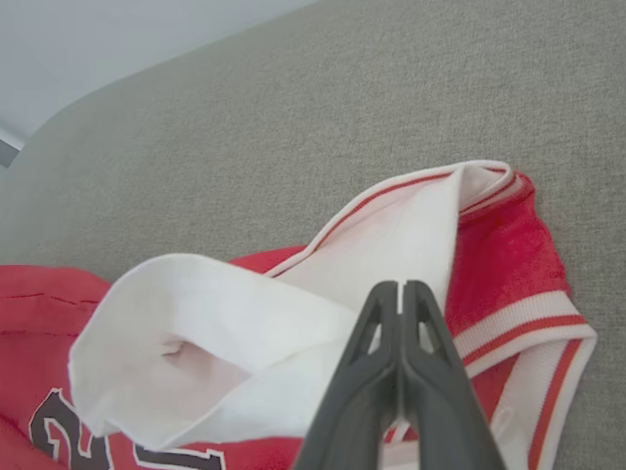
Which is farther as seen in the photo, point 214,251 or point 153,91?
point 153,91

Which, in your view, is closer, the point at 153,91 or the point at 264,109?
the point at 264,109

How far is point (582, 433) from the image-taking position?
0.395 ft

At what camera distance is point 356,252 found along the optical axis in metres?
0.150

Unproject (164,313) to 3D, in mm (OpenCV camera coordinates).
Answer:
(-42, 23, 144)

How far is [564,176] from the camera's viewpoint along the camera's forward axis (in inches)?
6.16

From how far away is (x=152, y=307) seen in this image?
0.473 feet

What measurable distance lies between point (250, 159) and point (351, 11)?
12.9 cm

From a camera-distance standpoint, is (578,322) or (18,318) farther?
(18,318)

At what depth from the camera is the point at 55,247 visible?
38.1cm

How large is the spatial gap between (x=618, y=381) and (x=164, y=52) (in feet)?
2.377

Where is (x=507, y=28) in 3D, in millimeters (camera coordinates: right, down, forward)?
(95, -103, 213)

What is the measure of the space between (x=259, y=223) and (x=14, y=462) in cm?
18.9

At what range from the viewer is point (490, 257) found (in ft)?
0.509

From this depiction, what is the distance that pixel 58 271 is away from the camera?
29.4cm

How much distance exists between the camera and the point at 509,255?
15.1cm

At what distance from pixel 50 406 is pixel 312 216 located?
7.24 inches

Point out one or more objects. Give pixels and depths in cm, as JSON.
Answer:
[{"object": "white cloth", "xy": [259, 332], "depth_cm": 13.2}]
